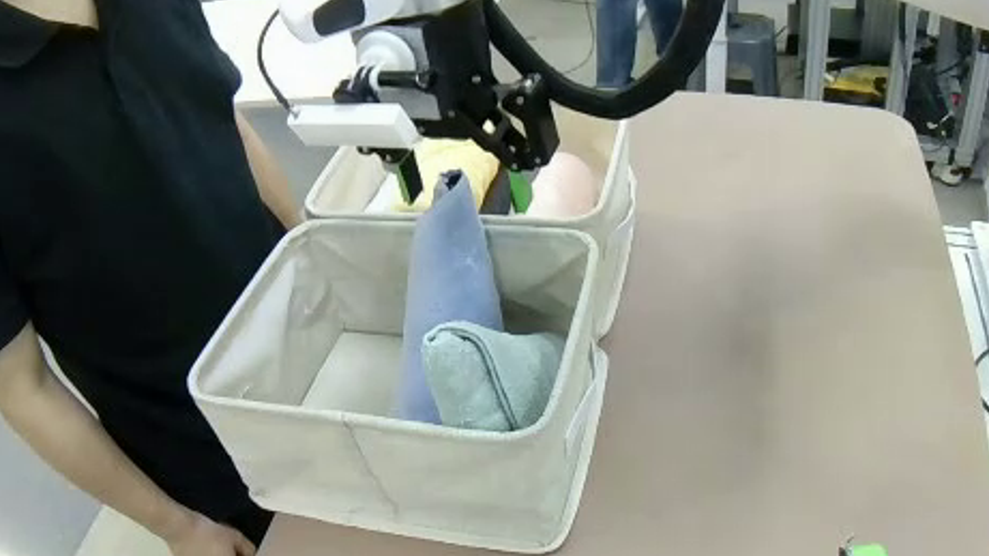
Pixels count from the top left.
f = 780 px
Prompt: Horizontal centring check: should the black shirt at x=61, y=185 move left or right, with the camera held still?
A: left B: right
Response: B

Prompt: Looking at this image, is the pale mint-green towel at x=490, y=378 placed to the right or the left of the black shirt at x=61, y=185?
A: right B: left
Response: A

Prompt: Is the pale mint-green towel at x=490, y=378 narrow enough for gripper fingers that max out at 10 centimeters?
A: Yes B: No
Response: A

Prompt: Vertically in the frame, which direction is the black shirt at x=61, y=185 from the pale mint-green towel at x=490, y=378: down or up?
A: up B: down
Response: A

